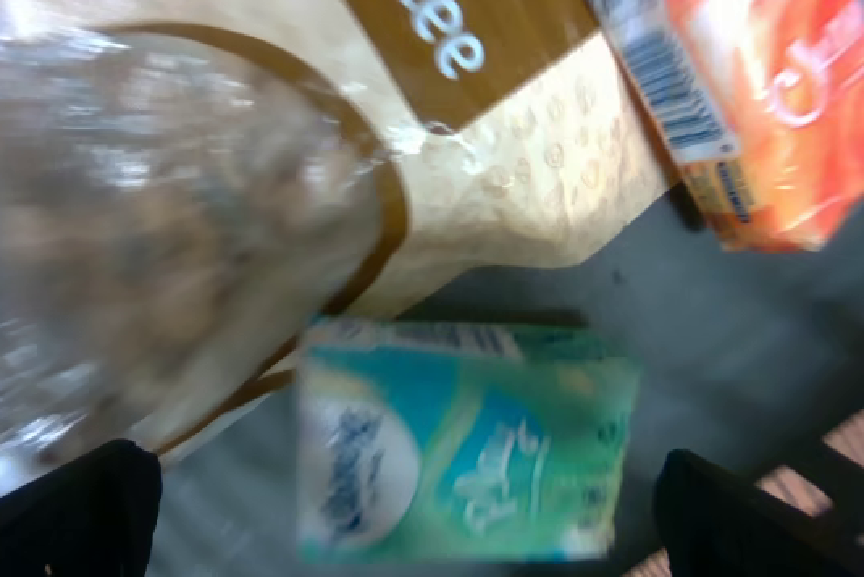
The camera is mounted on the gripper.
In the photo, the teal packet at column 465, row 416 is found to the right of the gripper.
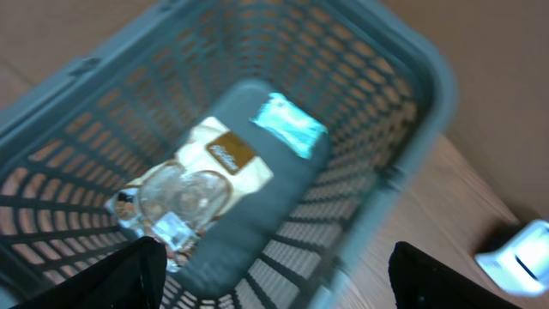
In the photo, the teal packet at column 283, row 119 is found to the right of the gripper.
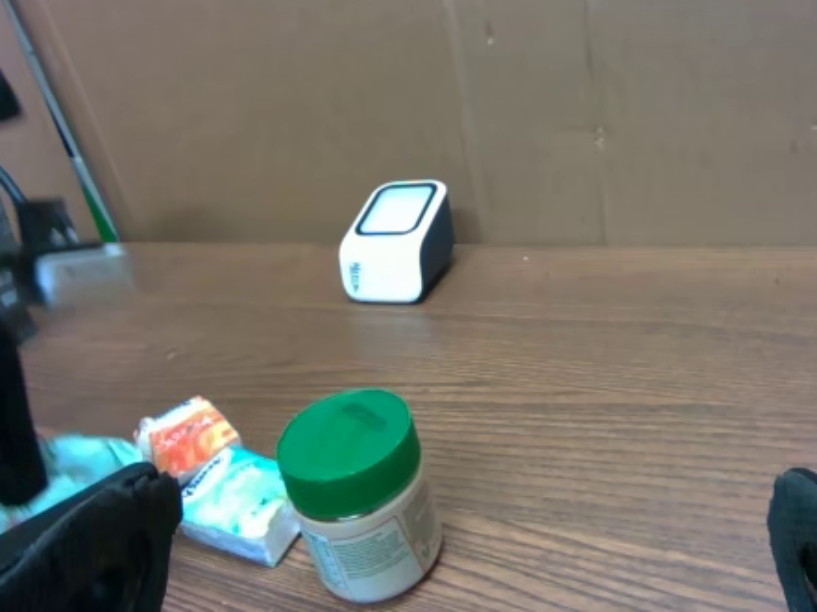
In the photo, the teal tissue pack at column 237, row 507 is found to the left of the gripper.
